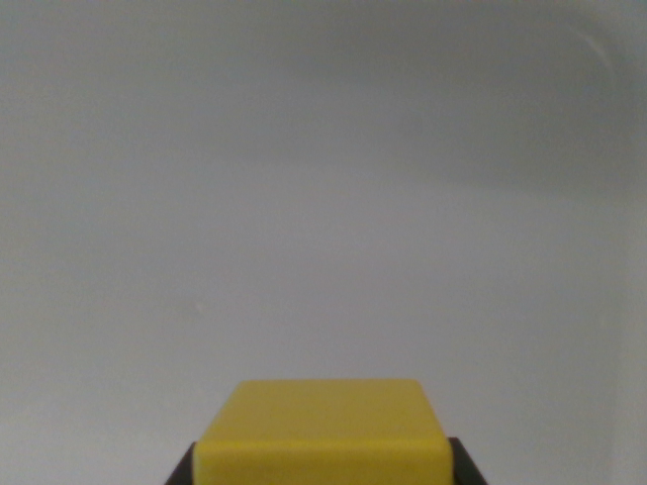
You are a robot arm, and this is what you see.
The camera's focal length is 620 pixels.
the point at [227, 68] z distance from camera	35 centimeters.
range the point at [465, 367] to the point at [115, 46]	27 centimeters.
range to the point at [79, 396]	36 centimeters.
